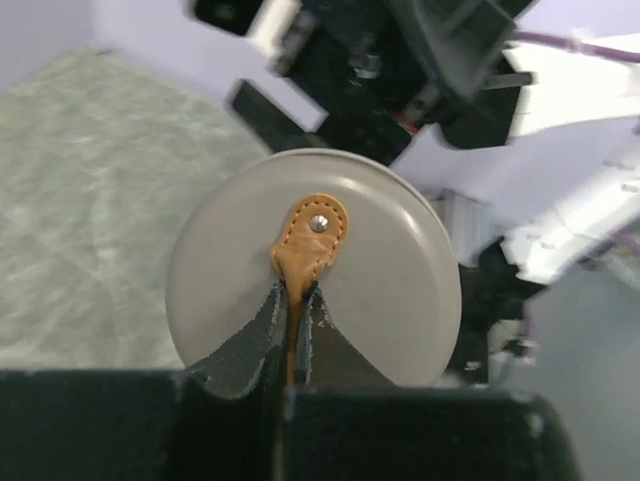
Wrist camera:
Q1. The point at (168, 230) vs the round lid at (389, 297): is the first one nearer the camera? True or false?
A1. false

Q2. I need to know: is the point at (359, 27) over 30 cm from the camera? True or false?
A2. false

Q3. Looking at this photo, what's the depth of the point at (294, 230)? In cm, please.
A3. 14.7 cm

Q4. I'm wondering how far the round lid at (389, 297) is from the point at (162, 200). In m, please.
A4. 0.533 m

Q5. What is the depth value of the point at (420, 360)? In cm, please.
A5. 15.7 cm

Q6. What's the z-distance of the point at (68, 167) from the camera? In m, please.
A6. 0.603 m

